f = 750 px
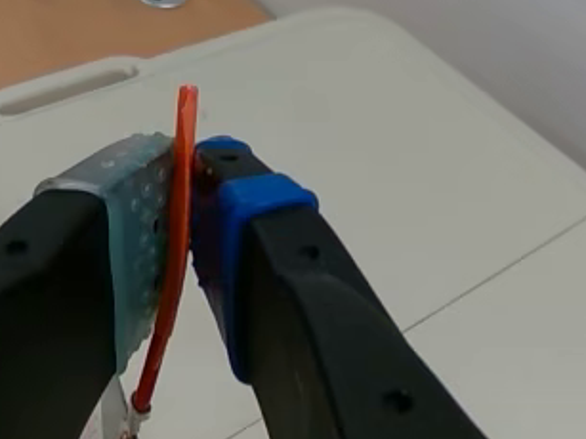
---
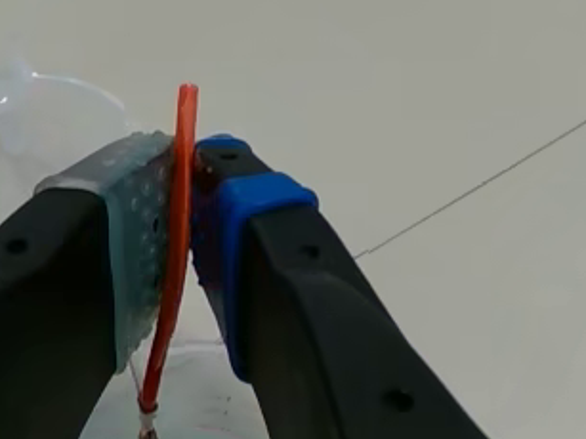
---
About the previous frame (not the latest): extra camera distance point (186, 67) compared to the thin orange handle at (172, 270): 0.416 m.
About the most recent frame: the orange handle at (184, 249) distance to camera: 0.123 m.
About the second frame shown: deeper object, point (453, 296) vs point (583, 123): Point (583, 123).
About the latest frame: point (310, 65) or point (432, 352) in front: Point (432, 352).
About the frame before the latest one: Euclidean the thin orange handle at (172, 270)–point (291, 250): 0.038 m.
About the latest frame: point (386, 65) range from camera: 0.414 m.
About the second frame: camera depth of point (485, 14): 0.451 m.
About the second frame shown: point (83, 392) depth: 0.098 m.
